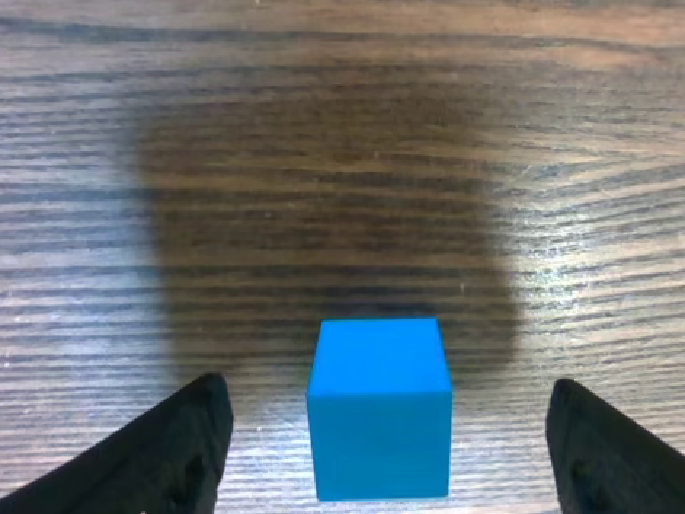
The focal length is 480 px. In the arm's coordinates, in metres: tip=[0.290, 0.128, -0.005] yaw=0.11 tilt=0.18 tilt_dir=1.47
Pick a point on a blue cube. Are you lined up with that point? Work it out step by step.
Blue cube: pixel (380, 406)
Going straight down, the gripper lands at: (387, 403)
Offset right in the image ~ -0.002 m
Offset up in the image ~ 0.009 m
Image right, in the arm's axes = (cos(yaw), sin(yaw)) = (cos(0.11), sin(0.11)) = (0.994, 0.110)
Image up, in the arm's axes = (-sin(yaw), cos(yaw)) = (-0.110, 0.994)
Move = offset right * image right + offset up * image up = -0.002 * (0.994, 0.110) + 0.009 * (-0.110, 0.994) = (-0.003, 0.009) m
Goal = tip + move = (0.290, 0.128) + (-0.003, 0.009) = (0.287, 0.137) m
Distance to move = sqrt((-0.003)**2 + 0.009**2) = 0.009 m
Lined up (within 0.02 m)? 0.009 < 0.02, so yes
